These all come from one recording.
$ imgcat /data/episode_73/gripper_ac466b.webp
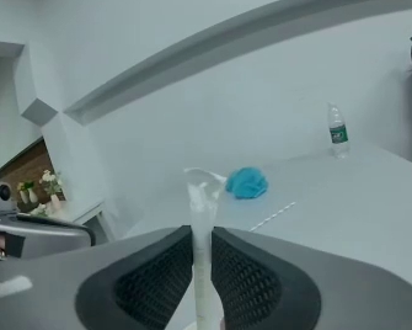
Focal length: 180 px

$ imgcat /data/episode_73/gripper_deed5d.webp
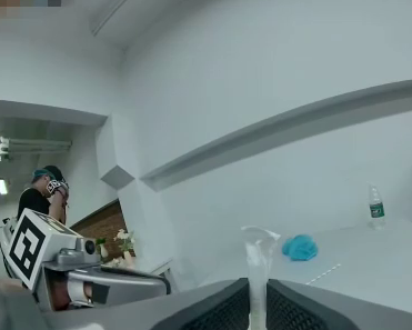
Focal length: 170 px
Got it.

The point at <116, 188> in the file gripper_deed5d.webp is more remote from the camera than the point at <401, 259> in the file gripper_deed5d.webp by 152 cm.
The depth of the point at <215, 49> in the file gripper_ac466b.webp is 90 cm.
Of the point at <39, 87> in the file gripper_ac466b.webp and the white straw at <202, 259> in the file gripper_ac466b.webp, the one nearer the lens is the white straw at <202, 259> in the file gripper_ac466b.webp.
